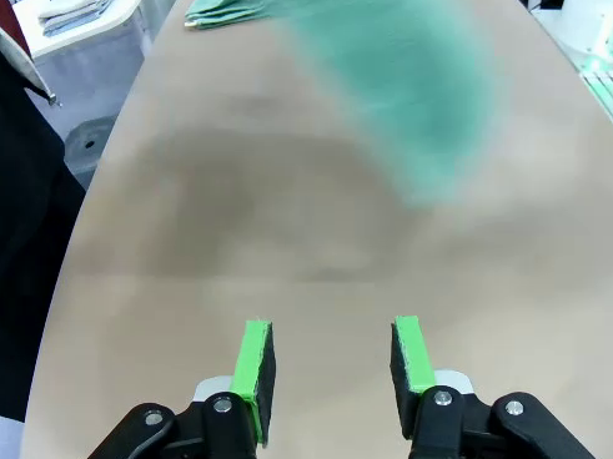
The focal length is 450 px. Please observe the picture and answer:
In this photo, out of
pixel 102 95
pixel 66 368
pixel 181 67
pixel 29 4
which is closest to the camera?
pixel 66 368

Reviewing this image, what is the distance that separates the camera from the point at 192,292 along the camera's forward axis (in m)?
0.374

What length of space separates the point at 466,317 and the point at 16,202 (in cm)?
42.5

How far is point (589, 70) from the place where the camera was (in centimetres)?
66.4

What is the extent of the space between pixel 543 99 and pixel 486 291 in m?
0.262

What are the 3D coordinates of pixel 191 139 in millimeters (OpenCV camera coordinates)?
(-132, -103, 501)

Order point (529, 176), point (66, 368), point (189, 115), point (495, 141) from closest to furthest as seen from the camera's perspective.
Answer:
point (66, 368) → point (529, 176) → point (495, 141) → point (189, 115)

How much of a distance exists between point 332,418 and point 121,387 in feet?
0.562

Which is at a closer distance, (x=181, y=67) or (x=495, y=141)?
(x=495, y=141)

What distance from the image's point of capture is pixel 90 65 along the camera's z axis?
2680 millimetres

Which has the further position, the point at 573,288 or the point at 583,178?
the point at 583,178

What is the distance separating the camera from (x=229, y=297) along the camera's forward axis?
0.365 metres

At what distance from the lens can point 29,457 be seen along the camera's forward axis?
0.300 metres

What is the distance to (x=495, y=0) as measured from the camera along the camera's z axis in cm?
60.4

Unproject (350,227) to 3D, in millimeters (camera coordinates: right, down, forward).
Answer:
(37, -2, 386)

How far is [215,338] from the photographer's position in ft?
1.131

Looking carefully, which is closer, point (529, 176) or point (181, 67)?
point (529, 176)

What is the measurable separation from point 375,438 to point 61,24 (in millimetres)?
1025

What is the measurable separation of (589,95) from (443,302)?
328mm

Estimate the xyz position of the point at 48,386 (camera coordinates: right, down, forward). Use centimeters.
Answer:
(-23.0, 13.8, 34.0)

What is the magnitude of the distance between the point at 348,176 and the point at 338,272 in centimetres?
10.5

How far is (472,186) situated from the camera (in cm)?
39.0

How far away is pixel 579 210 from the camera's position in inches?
13.87
